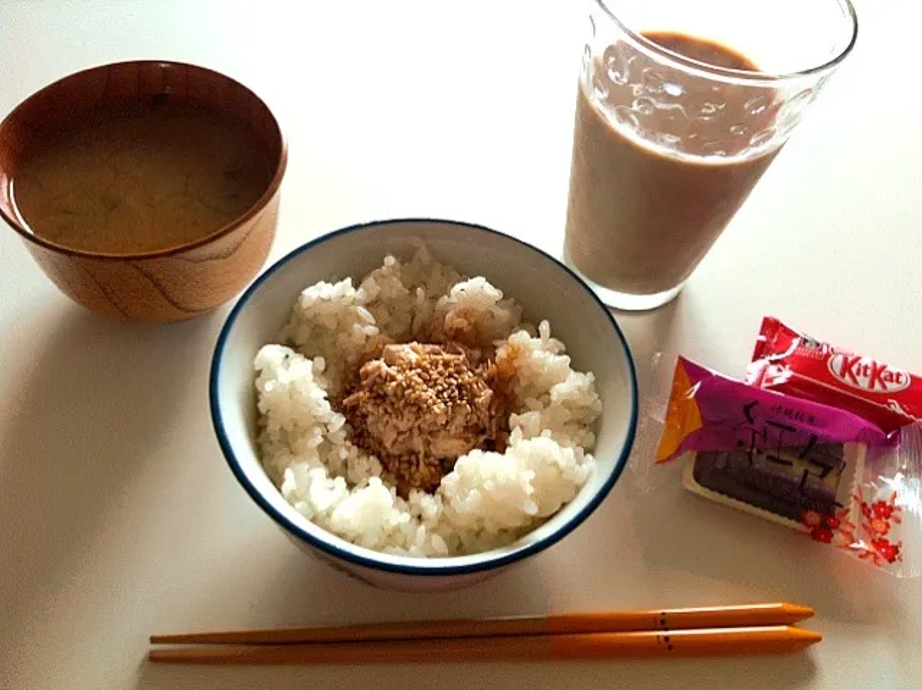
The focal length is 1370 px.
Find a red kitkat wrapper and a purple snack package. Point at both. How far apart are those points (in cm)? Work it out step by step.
Red kitkat wrapper: at (833, 376), depth ≈ 46.7 cm
Purple snack package: at (800, 467), depth ≈ 44.6 cm
Gap across the image ≈ 3.3 cm
Depth gap = 46.7 - 44.6 = 2.1 cm
Total distance = √(gap across the image² + depth gap²) = √(3.3² + 2.1²) = 3.9 cm
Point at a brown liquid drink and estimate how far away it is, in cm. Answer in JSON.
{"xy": [660, 163], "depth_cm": 43.1}
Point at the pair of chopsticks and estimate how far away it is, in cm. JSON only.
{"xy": [507, 638], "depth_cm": 41.2}
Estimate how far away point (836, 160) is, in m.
0.563
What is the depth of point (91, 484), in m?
0.439
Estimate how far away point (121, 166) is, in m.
0.480
